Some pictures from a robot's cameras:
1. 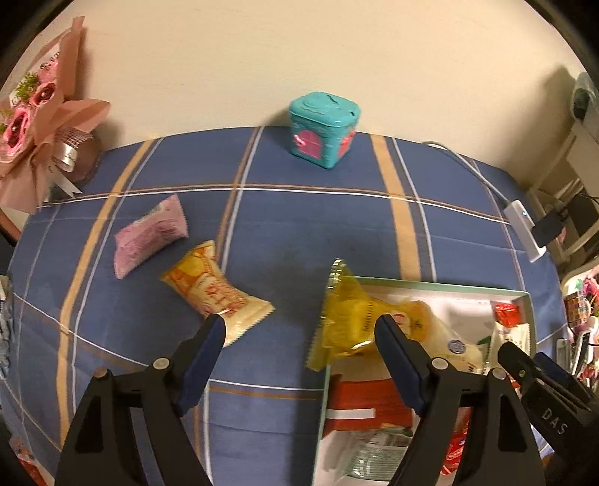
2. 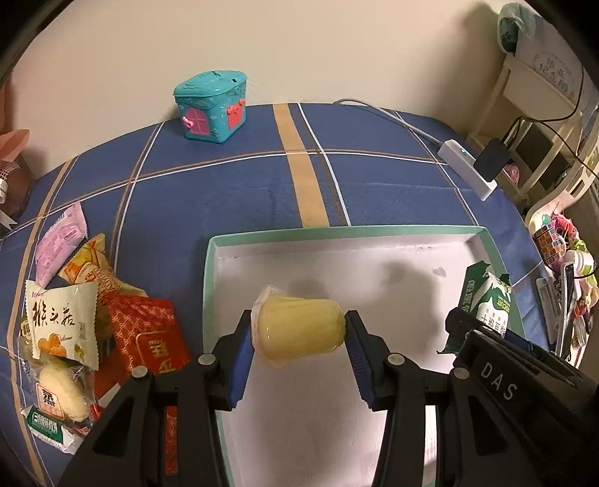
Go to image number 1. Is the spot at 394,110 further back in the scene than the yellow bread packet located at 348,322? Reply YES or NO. YES
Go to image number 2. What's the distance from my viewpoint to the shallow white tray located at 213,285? From where the picture was taken, the shallow white tray located at 213,285 is about 16.4 cm away.
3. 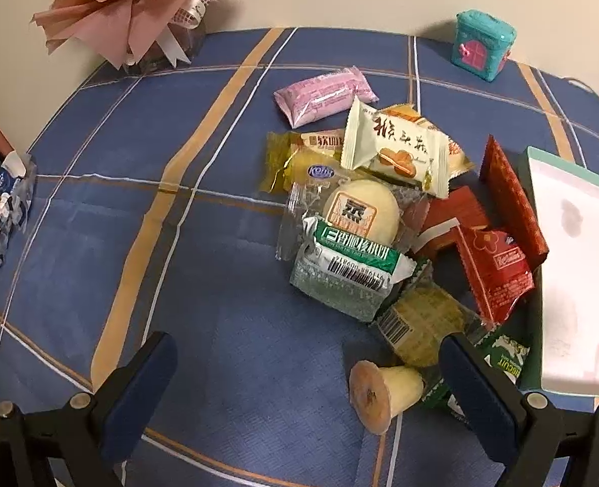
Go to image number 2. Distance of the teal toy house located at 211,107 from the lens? The depth at the teal toy house located at 211,107 is 21.6 cm.
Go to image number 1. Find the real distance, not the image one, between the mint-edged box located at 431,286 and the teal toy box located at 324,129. The distance separating the mint-edged box located at 431,286 and the teal toy box located at 324,129 is roughly 21.7 cm.
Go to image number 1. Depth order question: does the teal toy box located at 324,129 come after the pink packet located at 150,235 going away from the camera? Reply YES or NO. YES
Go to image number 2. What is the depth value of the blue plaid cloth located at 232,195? The camera sees the blue plaid cloth located at 232,195 at a depth of 22.3 cm.
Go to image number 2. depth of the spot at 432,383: The camera is separated from the spot at 432,383 by 6.2 cm.
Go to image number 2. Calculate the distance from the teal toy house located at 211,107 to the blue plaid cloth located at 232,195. The estimated distance from the blue plaid cloth located at 232,195 to the teal toy house located at 211,107 is 12.0 cm.
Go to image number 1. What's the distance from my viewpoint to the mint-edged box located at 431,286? Measured from the camera, the mint-edged box located at 431,286 is 20.6 cm away.
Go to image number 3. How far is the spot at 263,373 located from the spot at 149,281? The distance separating the spot at 263,373 and the spot at 149,281 is roughly 12.7 cm.
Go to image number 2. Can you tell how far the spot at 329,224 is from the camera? The spot at 329,224 is at a depth of 21.7 cm.
